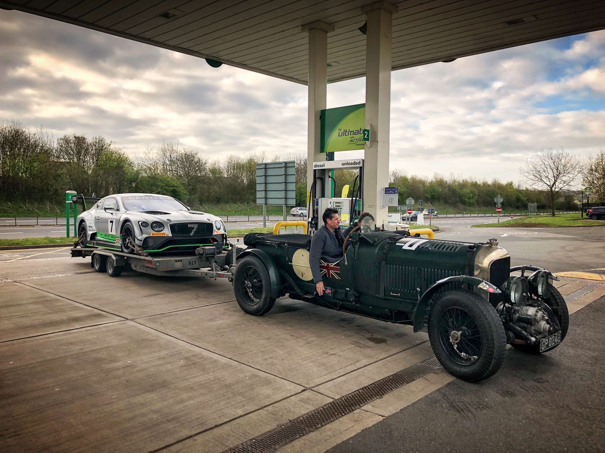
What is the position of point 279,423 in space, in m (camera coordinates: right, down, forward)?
(-0.17, 1.46, 3.18)

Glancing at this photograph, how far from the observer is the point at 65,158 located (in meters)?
36.0

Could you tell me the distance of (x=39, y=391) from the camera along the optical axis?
3.68 metres

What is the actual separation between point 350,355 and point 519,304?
70.8 inches

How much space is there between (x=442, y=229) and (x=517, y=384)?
27.7 meters

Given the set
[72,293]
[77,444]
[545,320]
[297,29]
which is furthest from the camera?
[297,29]

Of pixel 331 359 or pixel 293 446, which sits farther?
pixel 331 359

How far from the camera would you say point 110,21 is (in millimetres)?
10609

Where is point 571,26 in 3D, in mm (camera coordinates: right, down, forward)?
(6617, -4922, 10562)

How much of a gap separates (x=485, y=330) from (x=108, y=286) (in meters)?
7.10

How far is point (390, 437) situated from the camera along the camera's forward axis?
118 inches

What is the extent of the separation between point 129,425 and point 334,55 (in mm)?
12297

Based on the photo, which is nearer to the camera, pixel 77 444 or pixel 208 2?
pixel 77 444

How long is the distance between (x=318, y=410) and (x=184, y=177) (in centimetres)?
4178

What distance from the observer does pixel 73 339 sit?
16.7 ft

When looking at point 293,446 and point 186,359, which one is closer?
point 293,446

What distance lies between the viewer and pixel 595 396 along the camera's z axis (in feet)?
12.0

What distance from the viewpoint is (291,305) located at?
7.15 meters

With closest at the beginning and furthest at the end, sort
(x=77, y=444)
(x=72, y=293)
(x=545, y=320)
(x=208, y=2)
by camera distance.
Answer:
(x=77, y=444), (x=545, y=320), (x=72, y=293), (x=208, y=2)

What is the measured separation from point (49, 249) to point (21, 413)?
13.5 metres

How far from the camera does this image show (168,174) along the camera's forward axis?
4053 centimetres

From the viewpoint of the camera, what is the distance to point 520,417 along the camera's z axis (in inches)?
129

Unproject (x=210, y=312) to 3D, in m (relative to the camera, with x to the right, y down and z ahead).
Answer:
(-1.40, 1.30, 6.49)
